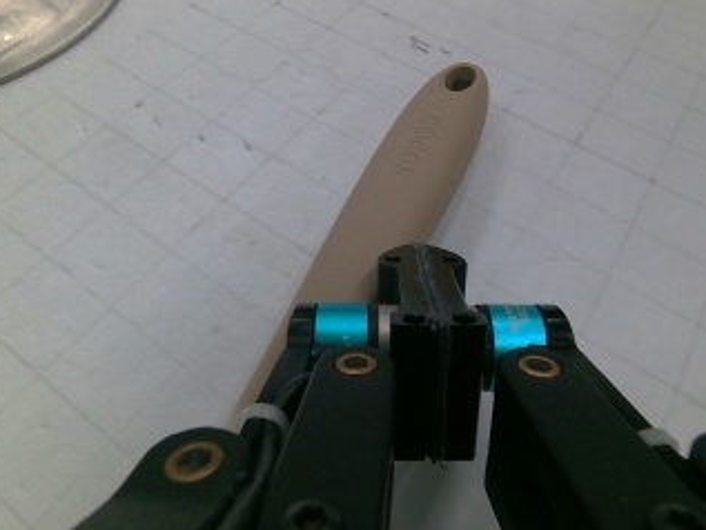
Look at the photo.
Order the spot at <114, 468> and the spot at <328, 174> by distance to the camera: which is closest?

Should be the spot at <114, 468>.

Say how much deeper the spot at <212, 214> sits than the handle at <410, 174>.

0.024 m.

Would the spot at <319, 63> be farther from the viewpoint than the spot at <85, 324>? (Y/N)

Y

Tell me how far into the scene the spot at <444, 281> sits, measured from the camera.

The spot at <444, 281> sits about 0.084 m away.

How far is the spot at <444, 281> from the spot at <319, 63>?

Somewhere around 0.108 m.

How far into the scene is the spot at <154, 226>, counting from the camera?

About 0.127 m from the camera.

